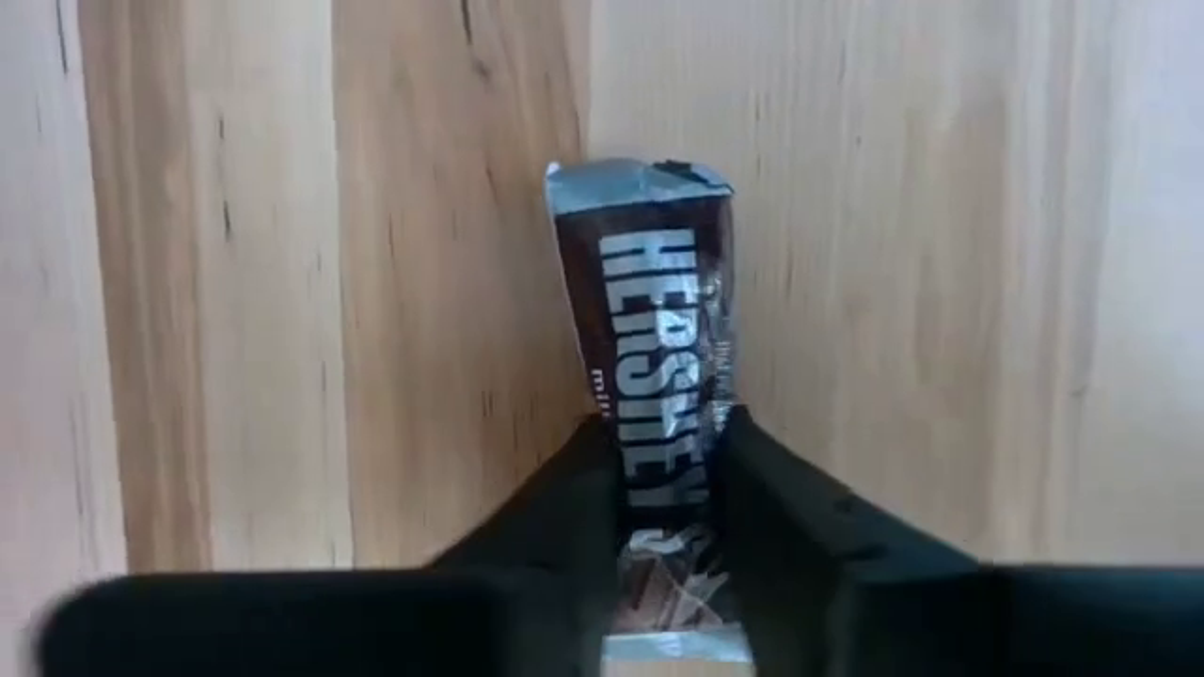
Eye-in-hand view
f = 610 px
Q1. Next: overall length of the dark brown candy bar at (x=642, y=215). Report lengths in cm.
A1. About 4.8 centimetres

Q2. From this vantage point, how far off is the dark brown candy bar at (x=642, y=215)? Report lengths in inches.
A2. About 3.0 inches

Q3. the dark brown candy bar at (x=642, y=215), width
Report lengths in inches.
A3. About 0.8 inches

